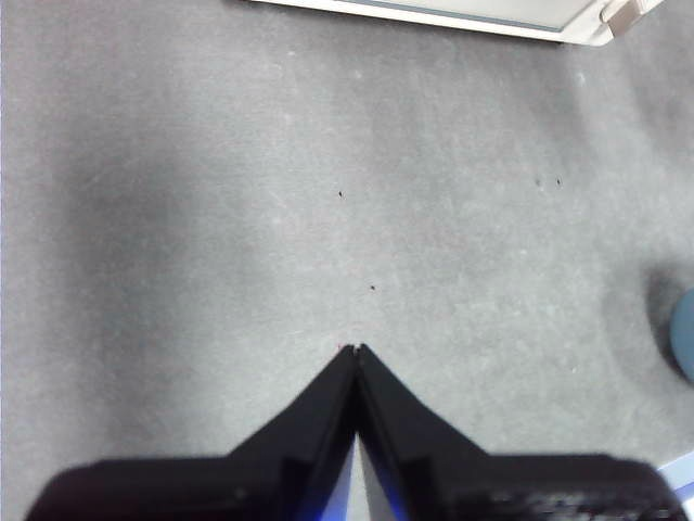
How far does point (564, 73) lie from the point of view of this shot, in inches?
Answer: 19.3in
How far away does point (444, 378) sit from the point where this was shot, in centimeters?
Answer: 35.4cm
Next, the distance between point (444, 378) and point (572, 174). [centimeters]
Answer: 23.8cm
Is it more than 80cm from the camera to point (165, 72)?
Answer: No
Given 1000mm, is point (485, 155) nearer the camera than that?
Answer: Yes
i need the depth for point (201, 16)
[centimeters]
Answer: 35.4cm
